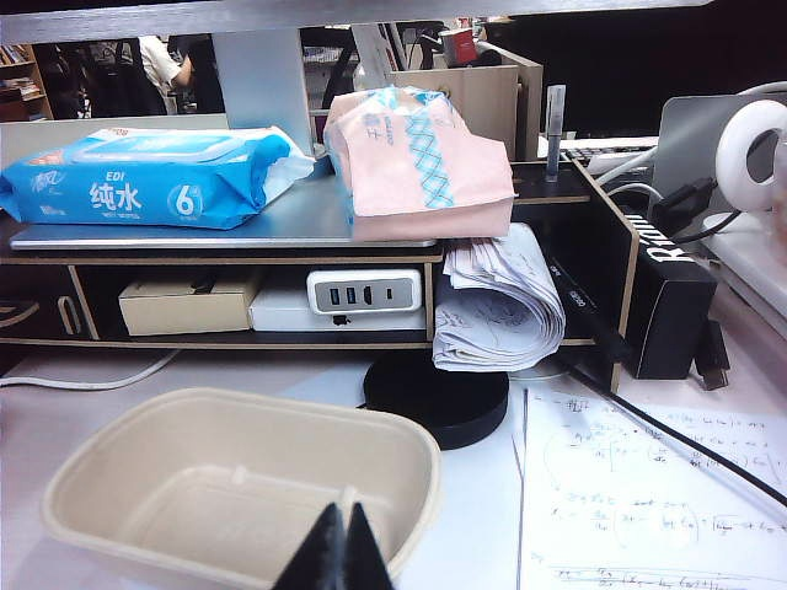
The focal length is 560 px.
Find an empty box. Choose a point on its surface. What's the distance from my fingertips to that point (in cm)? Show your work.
Where the fingertips would meet: pixel (348, 510), depth ≈ 9.6 cm
Empty box: pixel (246, 401), depth ≈ 32.8 cm
Forward = object depth - fingertip depth = 32.8 - 9.6 = 23.2 cm
Right of the fingertips ≈ -8.1 cm
Down from the fingertips ≈ 2.6 cm
Straight-line distance = sqrt(forward^2 + right^2 + down^2) = sqrt(23.2^2 + (-8.1)^2 + 2.6^2) = 24.7 cm
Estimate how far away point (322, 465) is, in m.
0.323
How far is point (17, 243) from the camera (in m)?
0.385
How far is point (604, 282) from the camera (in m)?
0.387
